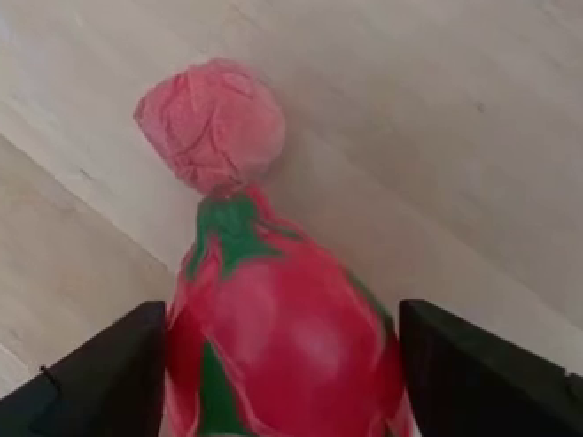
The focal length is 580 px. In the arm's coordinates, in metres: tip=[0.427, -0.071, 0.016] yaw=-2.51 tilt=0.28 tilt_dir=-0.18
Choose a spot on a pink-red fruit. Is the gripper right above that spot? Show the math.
Pink-red fruit: pixel (282, 377)
Spot straight below the gripper: (283, 324)
Offset right in the picture ~ 0.002 m
Offset up in the picture ~ -0.002 m
Picture right, in the arm's axes = (cos(yaw), sin(yaw)) = (cos(-2.51), sin(-2.51)) = (-0.807, -0.590)
Picture up, in the arm's axes = (-sin(yaw), cos(yaw)) = (0.590, -0.807)
Move = offset right * picture right + offset up * picture up = 0.002 * (-0.807, -0.590) + (-0.002) * (0.590, -0.807) = (-0.003, 0.000) m
New position = tip + move = (0.427, -0.071) + (-0.003, 0.000) = (0.424, -0.071) m
Distance to move = sqrt((-0.003)**2 + 0.000**2) = 0.003 m
Lined up (within 0.02 m)? 0.003 < 0.02, so yes
